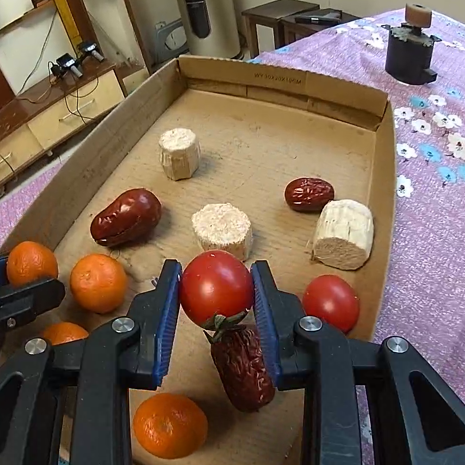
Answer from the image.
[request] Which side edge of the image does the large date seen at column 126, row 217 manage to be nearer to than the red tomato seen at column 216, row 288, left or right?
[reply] left
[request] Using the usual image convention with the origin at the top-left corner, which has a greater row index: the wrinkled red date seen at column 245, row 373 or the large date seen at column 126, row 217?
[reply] the wrinkled red date
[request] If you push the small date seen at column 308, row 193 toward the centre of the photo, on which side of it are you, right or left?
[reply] right
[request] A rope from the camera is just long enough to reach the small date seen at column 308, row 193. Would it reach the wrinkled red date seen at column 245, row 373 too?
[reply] yes
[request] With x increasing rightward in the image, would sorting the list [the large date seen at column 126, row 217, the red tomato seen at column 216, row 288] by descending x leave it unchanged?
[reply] no
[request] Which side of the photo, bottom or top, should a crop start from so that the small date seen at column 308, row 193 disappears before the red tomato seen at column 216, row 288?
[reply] top
